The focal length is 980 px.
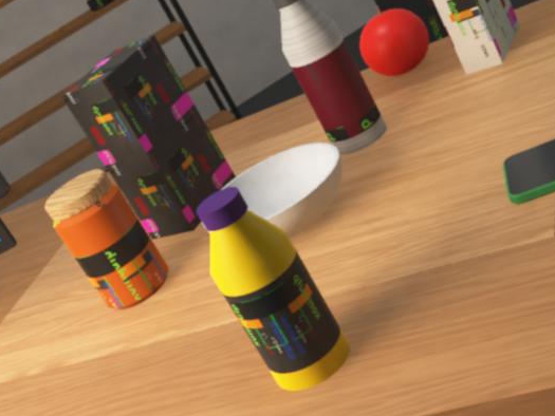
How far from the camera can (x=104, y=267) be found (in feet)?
2.830

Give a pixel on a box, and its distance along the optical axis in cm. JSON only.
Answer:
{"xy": [149, 136], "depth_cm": 94.6}

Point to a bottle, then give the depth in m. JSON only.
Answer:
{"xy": [272, 292], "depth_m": 0.611}

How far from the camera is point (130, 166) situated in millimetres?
958

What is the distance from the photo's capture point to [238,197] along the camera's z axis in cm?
60.8

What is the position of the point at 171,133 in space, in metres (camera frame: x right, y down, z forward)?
(-0.105, -0.074, 0.972)

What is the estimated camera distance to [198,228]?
97.3 cm

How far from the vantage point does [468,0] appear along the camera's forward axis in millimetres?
932

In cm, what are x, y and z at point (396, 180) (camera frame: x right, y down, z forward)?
(10.2, -2.4, 84.7)

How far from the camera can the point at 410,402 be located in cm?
57.7

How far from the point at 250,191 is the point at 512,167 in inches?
10.53

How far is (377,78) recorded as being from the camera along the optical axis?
1.099 metres

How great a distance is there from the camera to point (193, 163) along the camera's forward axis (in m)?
0.991
